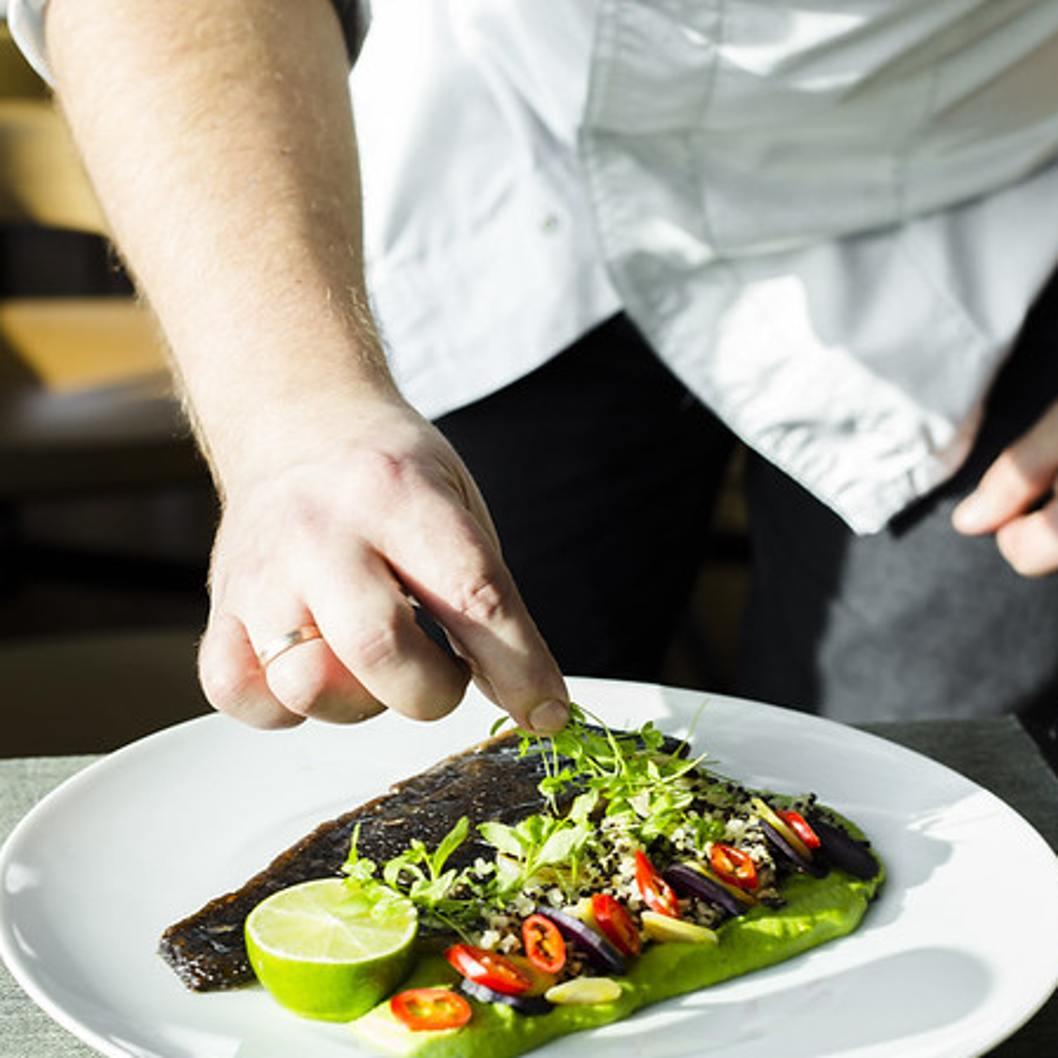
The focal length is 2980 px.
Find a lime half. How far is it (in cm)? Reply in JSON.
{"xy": [331, 946], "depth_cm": 79.9}
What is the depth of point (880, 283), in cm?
118.9
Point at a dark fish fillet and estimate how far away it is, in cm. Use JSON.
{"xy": [378, 837], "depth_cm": 88.6}
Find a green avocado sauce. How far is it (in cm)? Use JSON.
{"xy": [642, 979], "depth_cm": 82.8}
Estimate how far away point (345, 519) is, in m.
0.811
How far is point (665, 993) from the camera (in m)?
0.825
